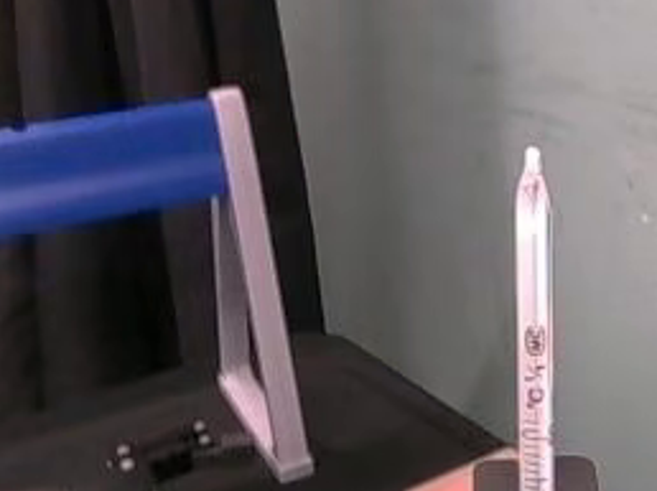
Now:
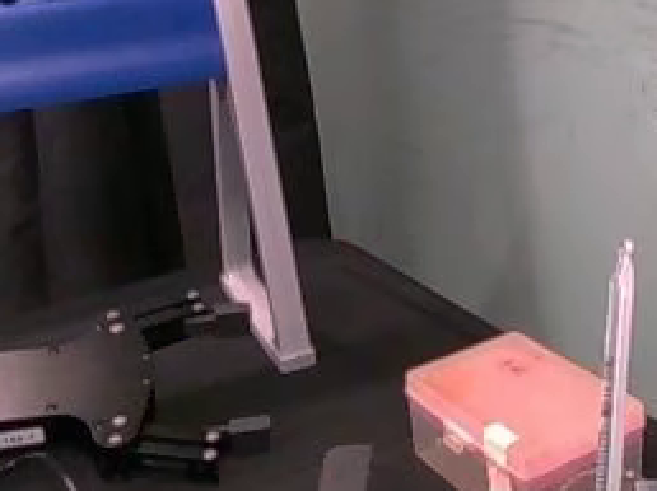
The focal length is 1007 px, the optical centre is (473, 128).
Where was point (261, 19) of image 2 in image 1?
[257, 117]
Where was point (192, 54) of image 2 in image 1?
[195, 173]
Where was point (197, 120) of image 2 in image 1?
[193, 212]
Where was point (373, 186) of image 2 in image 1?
[364, 263]
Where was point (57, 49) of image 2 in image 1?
[65, 173]
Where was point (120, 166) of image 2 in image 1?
[116, 252]
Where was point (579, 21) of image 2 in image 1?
[567, 116]
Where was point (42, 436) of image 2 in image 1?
out of view
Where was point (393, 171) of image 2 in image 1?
[384, 249]
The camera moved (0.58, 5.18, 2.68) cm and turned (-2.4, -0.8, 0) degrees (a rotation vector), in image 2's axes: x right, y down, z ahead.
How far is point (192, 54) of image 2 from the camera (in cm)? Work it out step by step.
In image 1: (195, 173)
Lens distortion: small
With the camera's turn undone = (195, 173) rotated by (2.4, 0.8, 0) degrees = (210, 131)
Disparity in y = 131 - 54 = 77 px
Pixels from centre = 131 - 128 = 3 px
Depth = (focal length * move down - pixels from centre * move ahead) / disparity = (1007 * 5.18 - 3 * 2.68) / 77 = (5216.26 - 8.04) / 77 = 5208.22 / 77 = 67.6 cm
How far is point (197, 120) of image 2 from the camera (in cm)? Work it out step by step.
In image 1: (193, 212)
Lens distortion: small
With the camera's turn undone = (193, 212) rotated by (2.4, 0.8, 0) degrees = (209, 169)
Disparity in y = 169 - 120 = 49 px
Pixels from centre = 169 - 128 = 41 px
Depth = (focal length * move down - pixels from centre * move ahead) / disparity = (1007 * 5.18 - 41 * 2.68) / 49 = (5216.26 - 109.88) / 49 = 5106.38 / 49 = 104.2 cm
